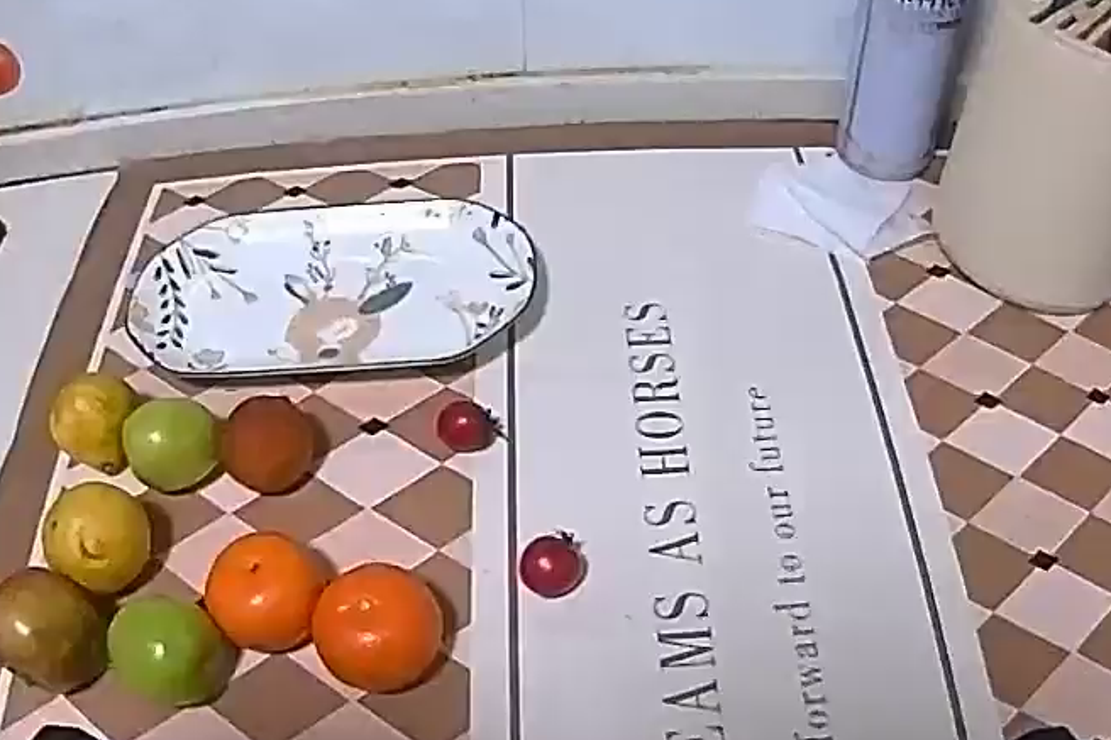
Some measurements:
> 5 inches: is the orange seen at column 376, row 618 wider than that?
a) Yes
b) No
b)
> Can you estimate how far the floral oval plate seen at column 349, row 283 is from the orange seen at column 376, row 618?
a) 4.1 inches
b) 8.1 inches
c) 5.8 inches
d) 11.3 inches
d)
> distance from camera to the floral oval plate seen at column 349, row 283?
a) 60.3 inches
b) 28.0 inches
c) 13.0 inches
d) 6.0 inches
b)
